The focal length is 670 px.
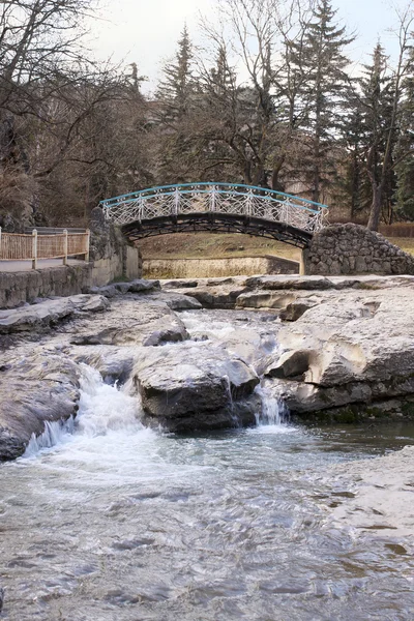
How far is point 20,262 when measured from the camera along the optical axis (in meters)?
14.8

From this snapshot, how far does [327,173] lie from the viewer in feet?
136

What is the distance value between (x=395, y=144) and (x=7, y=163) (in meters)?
26.8

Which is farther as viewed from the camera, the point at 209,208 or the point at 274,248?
the point at 274,248

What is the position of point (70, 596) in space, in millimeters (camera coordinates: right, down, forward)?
(-838, 1761, 4094)

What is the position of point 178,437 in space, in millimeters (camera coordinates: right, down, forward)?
(-375, 1669, 8758)

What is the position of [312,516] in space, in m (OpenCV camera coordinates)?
(0.86, 1.69, 5.43)

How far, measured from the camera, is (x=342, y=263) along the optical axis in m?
26.5

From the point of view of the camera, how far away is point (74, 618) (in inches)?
152

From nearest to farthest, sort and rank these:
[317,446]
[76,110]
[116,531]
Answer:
[116,531]
[317,446]
[76,110]

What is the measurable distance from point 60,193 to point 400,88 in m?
21.4

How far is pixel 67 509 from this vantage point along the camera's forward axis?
564cm

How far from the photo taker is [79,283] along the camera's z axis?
17.4 metres

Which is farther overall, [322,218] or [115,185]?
[115,185]

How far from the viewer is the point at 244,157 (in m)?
36.1

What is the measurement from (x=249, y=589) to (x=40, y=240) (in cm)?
1225

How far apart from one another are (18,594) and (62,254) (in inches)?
529

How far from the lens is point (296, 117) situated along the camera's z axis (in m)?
37.8

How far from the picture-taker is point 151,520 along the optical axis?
5418 millimetres

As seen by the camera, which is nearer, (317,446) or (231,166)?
(317,446)

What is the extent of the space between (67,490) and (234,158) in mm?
33062

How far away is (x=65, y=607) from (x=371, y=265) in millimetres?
23946

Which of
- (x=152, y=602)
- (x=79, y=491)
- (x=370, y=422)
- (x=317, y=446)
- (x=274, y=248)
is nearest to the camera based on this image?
(x=152, y=602)
